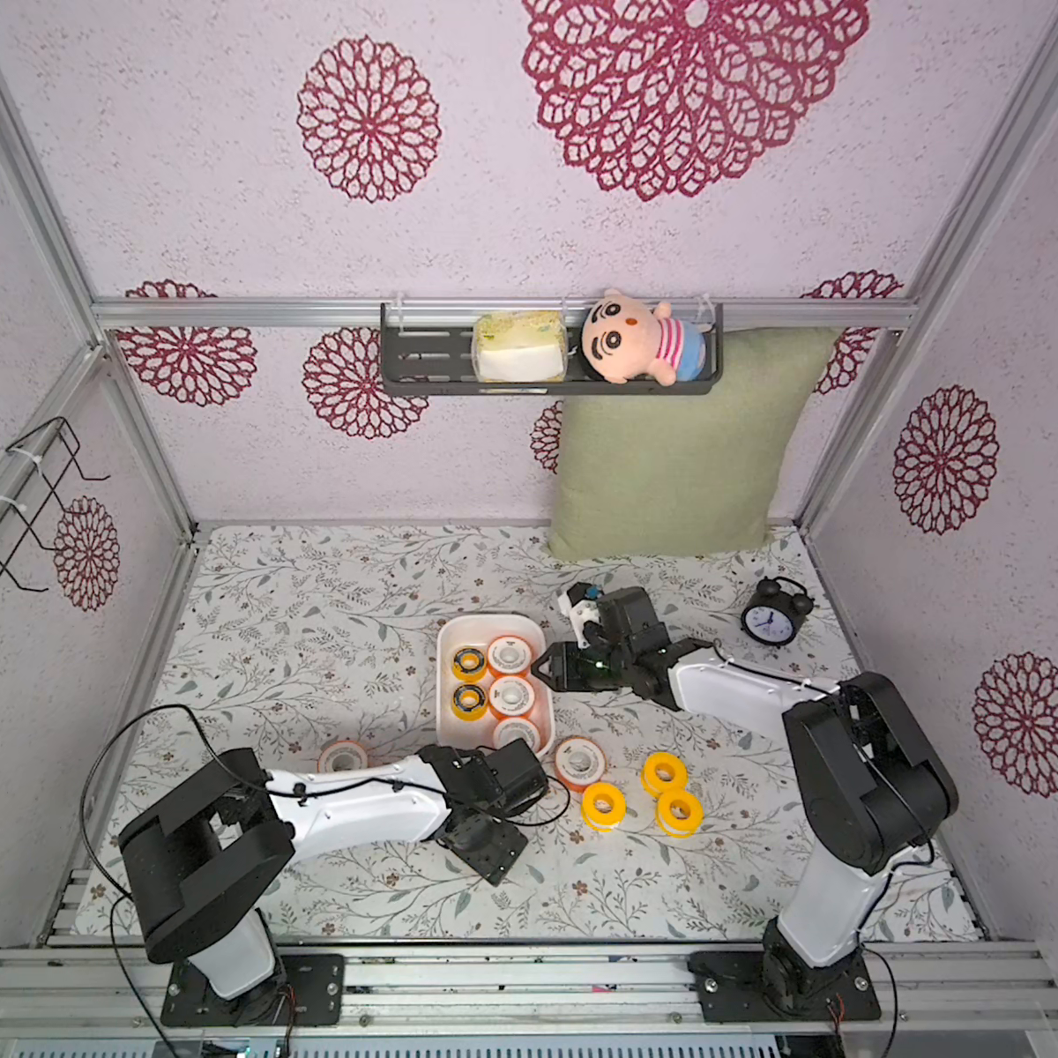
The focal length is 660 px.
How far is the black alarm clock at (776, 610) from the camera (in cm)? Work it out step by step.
Real size: about 11.0 cm
Edge pixels: (757, 639), (795, 581)
Size in the image = sqrt((795 - 757)^2 + (639 - 581)^2) = 69 px
Distance = focal length * real size / size in the image = 660 * 11.0 / 69 = 105.2 cm
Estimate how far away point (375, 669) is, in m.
1.046
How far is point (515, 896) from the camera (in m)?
0.825
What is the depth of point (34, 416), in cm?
84.7
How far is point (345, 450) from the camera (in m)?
1.164
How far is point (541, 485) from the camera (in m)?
1.226
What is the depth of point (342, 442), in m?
1.148
